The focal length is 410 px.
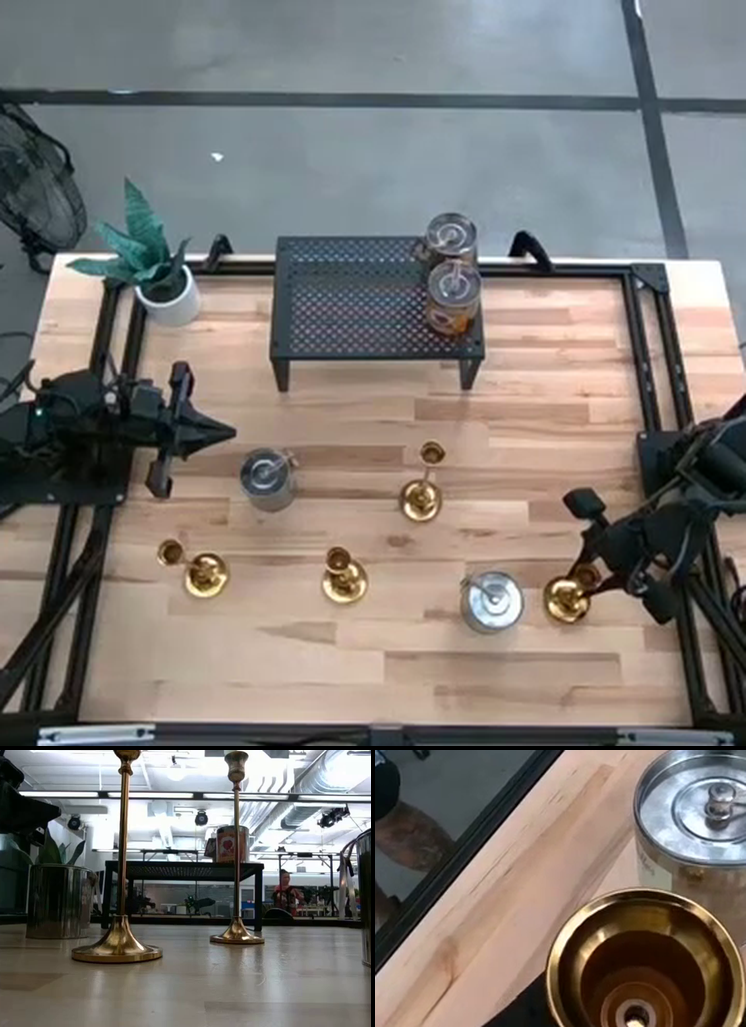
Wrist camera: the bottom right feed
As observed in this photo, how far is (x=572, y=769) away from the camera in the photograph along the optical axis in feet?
1.089

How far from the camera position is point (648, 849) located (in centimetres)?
17.5

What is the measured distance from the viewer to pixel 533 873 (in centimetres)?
28.6

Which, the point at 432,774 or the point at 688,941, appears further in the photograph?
the point at 432,774

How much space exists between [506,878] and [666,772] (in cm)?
14.1

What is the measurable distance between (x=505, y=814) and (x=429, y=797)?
4.661 ft

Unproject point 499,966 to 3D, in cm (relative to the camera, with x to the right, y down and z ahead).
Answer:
(-3.7, 4.8, 25.5)

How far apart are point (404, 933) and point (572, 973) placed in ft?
0.750

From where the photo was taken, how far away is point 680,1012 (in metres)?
0.087

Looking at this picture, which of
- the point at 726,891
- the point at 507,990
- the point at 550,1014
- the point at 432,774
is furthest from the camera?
the point at 432,774

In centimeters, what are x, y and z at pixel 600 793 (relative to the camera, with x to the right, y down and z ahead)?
(3.2, -7.4, 31.3)

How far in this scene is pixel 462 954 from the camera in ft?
0.869

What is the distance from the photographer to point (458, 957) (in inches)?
10.41

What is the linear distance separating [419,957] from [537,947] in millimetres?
79

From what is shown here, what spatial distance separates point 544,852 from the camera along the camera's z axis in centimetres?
29.4

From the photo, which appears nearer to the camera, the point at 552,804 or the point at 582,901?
the point at 582,901

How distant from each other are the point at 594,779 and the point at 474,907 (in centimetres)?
13.7

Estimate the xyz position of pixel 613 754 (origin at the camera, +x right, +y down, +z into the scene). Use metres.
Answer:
(0.044, -0.110, 0.332)

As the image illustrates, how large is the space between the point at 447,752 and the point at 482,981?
5.540 feet

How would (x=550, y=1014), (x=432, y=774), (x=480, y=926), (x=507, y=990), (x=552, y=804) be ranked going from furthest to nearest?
1. (x=432, y=774)
2. (x=552, y=804)
3. (x=480, y=926)
4. (x=507, y=990)
5. (x=550, y=1014)

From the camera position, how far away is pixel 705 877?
163 millimetres

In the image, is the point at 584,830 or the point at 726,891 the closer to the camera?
the point at 726,891

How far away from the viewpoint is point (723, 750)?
0.187 metres
